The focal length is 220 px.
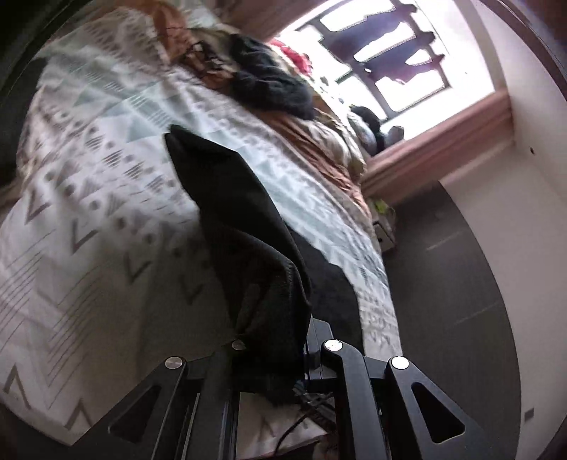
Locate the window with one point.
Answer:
(389, 59)

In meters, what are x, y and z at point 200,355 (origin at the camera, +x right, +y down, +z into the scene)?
(-0.105, 0.137, 0.231)

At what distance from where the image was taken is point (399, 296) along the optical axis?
168.2cm

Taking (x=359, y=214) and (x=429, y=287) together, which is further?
(x=429, y=287)

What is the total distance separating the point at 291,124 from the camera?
0.848m

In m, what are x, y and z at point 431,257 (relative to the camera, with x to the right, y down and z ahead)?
(1.299, 0.103, 1.601)

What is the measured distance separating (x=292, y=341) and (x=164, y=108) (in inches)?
21.80

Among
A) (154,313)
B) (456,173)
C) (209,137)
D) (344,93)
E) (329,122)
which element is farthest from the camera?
(344,93)

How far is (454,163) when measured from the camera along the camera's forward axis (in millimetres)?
1537

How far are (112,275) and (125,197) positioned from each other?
0.121 m

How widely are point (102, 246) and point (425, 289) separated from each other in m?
1.977

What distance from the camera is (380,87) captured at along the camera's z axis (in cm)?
188.7

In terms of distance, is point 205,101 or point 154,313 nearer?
point 154,313

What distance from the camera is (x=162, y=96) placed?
0.383 m

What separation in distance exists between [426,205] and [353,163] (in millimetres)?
1150

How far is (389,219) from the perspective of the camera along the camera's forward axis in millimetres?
1857

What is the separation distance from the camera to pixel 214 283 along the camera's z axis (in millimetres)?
302

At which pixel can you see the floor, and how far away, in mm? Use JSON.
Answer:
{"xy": [446, 283], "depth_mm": 1402}

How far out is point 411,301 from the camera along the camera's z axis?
1.579 m

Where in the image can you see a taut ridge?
(241,226)
